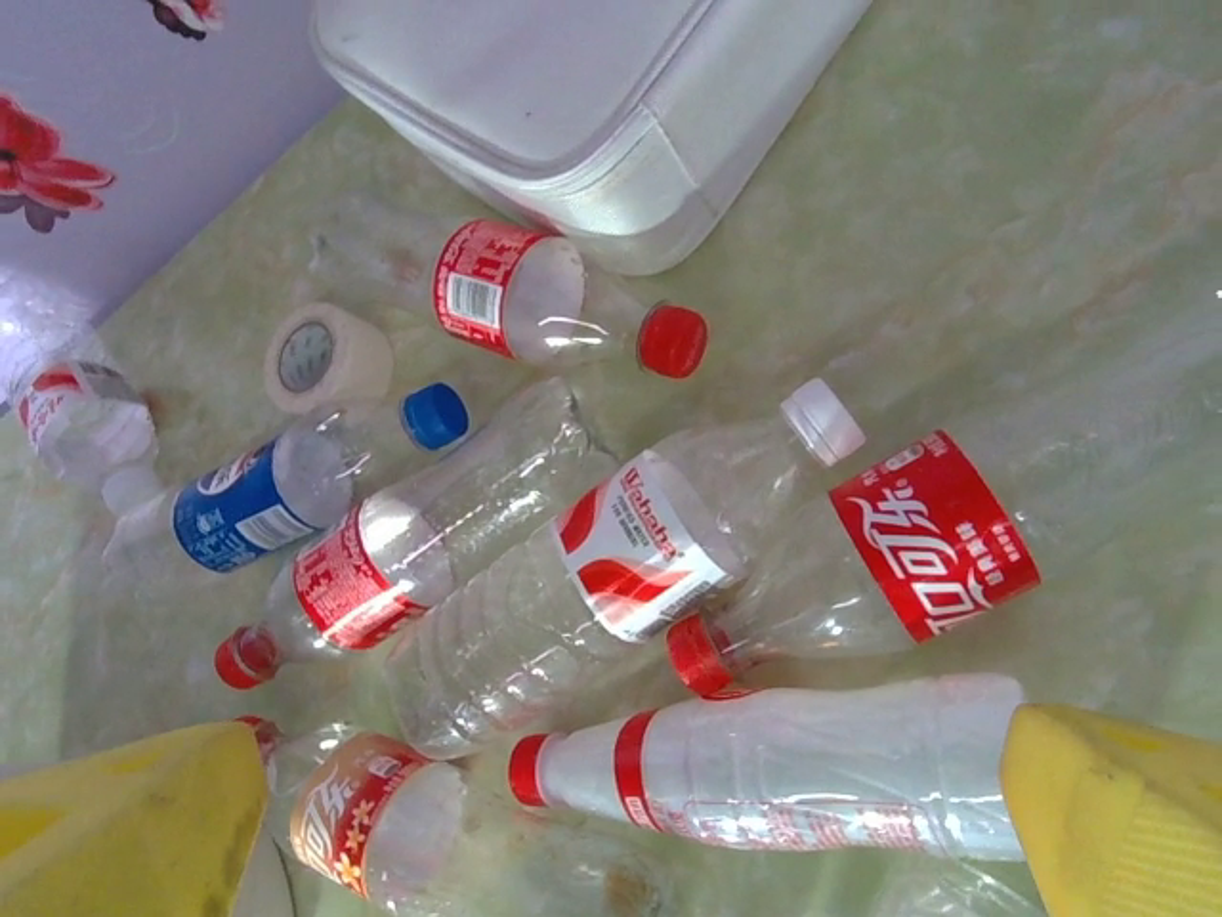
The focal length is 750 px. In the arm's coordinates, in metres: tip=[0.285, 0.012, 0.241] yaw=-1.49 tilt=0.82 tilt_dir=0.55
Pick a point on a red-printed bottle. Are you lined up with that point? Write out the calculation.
Red-printed bottle: at (516, 291)
Where the gripper would land if lowered vertically: (866, 695)
Error right in the picture ~ -0.131 m
Error up in the picture ~ 0.176 m
Picture right, in the arm's axes = (cos(yaw), sin(yaw)) = (cos(-1.49), sin(-1.49)) = (0.081, -0.997)
Picture up, in the arm's axes = (-sin(yaw), cos(yaw)) = (0.997, 0.081)
Move = error right * picture right + error up * picture up = -0.131 * (0.081, -0.997) + 0.176 * (0.997, 0.081) = (0.165, 0.145) m
New position = tip + move = (0.285, 0.012) + (0.165, 0.145) = (0.450, 0.157) m
Length of the move = sqrt(0.165**2 + 0.145**2) = 0.220 m
Lined up (within 0.02 m)? 0.220 >= 0.02, so no
